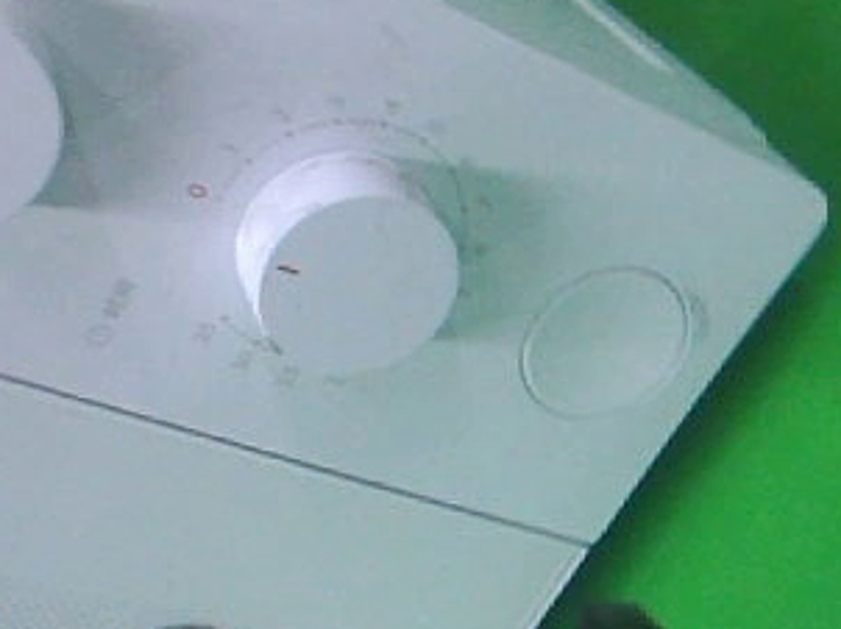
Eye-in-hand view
The round button at (605, 340) — depth in meters? approx. 0.268 m
Measured side to side, is the round button at (605, 340) larger than 0.08 m? no
